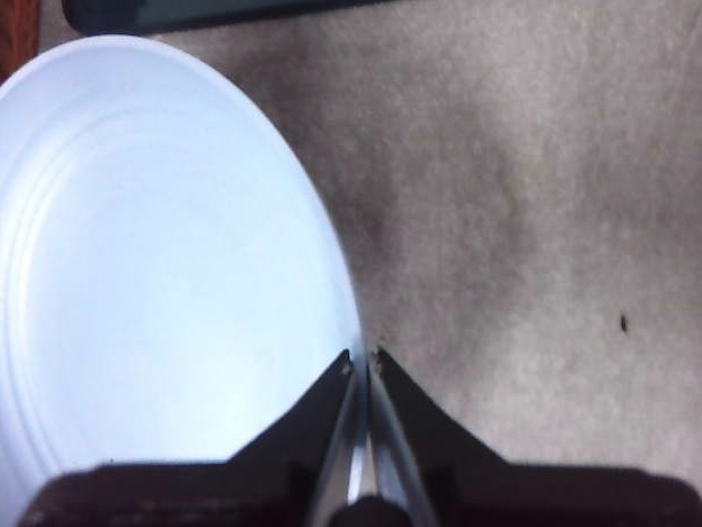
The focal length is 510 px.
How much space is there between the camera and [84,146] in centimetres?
18.3

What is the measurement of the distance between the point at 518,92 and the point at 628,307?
3.44 inches

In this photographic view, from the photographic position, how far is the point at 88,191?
19.1 cm

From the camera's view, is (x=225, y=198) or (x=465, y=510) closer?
(x=465, y=510)

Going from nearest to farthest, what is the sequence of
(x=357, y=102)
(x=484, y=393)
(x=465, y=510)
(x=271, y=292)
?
(x=465, y=510) < (x=271, y=292) < (x=484, y=393) < (x=357, y=102)

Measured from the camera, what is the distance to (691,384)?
0.169 metres

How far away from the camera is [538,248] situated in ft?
0.620

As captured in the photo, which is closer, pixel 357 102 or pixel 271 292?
pixel 271 292

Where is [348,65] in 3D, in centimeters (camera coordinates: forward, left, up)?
(22.1, 0.1, 8.4)

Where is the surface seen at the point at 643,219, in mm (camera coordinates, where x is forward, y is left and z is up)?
(175, -100, 15)

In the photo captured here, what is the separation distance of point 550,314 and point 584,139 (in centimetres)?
6.4

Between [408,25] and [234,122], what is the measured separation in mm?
95

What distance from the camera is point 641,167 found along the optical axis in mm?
175

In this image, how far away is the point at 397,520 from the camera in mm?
70

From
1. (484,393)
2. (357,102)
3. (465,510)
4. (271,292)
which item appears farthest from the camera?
(357,102)

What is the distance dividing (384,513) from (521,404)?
136 mm

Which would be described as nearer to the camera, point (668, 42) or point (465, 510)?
point (465, 510)

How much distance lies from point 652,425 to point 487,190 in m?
0.099

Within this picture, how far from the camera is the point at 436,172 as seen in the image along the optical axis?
0.672 ft

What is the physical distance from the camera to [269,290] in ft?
0.545

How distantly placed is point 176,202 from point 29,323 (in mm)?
86

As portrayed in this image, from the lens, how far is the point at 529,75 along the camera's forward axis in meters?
0.191

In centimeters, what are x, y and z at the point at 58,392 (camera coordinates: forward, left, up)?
(20.6, 11.4, -5.1)
